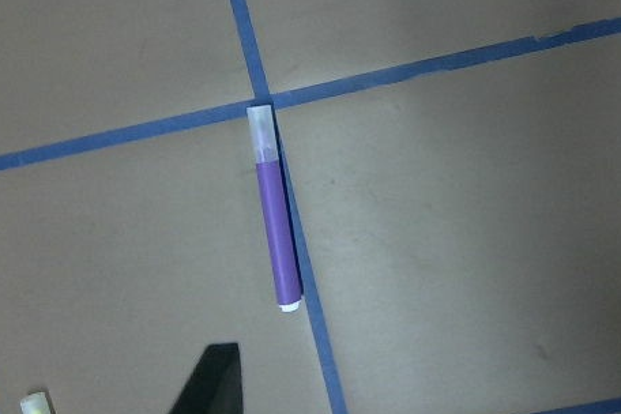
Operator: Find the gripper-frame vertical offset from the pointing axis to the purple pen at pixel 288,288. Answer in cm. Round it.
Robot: down: 7 centimetres
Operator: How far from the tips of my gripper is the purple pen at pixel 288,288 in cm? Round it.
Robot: 26 centimetres
